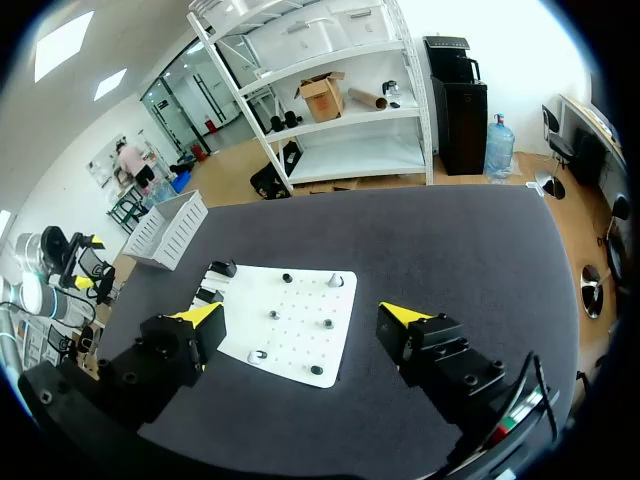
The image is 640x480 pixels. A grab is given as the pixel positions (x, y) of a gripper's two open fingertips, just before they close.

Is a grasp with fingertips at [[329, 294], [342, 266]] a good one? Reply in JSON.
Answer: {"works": true}

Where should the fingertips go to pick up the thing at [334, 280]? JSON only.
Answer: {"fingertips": [[331, 297], [344, 264]]}

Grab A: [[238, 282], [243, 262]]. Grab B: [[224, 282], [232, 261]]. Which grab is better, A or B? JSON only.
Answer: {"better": "B", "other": "slips"}

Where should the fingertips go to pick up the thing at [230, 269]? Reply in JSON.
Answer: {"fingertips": [[209, 275], [244, 264]]}

